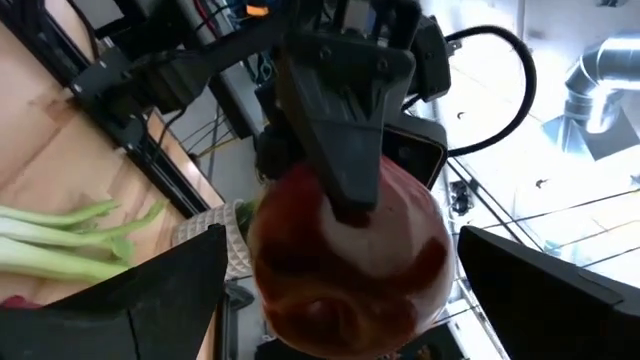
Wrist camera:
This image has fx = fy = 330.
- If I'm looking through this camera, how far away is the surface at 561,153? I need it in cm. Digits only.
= 301.9
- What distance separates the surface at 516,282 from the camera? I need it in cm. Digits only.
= 8.1
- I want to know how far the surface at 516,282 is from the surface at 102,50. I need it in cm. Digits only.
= 69.6
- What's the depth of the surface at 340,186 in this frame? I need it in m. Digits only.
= 0.110
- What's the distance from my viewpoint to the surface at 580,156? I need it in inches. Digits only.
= 113.3
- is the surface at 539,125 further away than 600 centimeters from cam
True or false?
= False
